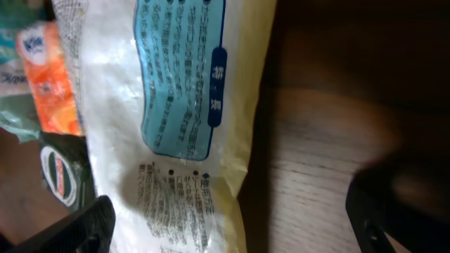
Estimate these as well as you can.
Gust hitting the orange packet at <38, 46> on its outward-facing side: would it move right or left in the photo?
Answer:
right
If the gripper is at the image centre, which way, left or right, must it move in the image to get away from the orange packet at <38, 46>?
Answer:
right
